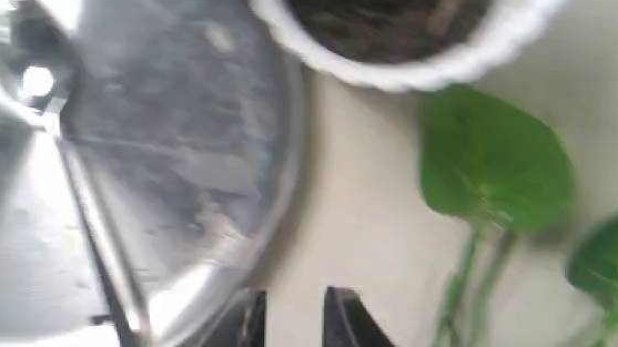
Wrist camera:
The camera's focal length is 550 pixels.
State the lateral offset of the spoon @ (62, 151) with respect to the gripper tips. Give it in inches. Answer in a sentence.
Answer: The horizontal offset in the image from the tool tip to the spoon @ (62, 151) is 4.6 in to the left.
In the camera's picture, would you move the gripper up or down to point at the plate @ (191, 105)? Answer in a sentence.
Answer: The gripper, to aim squarely at the plate @ (191, 105), must move in the image up.
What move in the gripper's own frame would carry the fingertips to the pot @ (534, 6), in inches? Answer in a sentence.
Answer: To bring the fingertips to the pot @ (534, 6), the gripper must move 3.5 in to the right, 2.4 in up and 4.4 in forward.
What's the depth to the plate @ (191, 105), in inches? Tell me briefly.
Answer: Measured from the camera, the plate @ (191, 105) is 11.0 in away.
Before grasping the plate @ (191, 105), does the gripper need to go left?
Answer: yes
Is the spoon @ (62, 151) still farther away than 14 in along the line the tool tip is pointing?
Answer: no
